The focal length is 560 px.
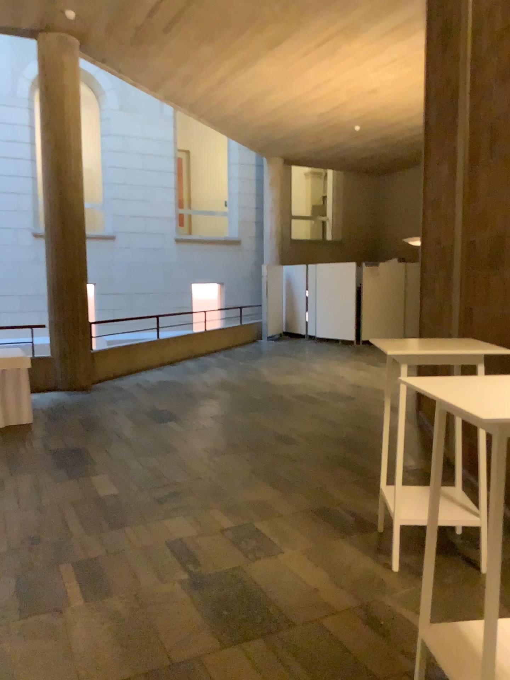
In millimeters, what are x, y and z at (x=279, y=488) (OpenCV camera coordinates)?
(179, 1120, 4043)

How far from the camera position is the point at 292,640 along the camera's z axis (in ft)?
7.80

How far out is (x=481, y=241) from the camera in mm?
4219

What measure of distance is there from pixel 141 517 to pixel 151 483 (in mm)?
602

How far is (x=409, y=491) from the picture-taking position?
8.87ft

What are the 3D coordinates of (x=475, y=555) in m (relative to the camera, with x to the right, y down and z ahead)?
(1.19, 1.19, 3.02)

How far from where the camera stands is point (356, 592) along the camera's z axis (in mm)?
2719

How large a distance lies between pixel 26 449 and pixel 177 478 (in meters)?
1.61

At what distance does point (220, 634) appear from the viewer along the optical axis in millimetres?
2418

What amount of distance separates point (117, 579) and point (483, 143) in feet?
12.2

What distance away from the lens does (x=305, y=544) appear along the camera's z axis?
3.19 m

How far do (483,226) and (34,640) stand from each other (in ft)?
12.5

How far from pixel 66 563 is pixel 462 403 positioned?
2.38m

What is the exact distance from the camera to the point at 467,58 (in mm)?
3854

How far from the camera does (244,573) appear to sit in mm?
2895

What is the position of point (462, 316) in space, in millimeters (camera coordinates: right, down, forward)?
(1640, -129, 4438)

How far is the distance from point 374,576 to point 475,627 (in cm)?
98

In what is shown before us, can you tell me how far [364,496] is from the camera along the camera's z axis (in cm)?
389
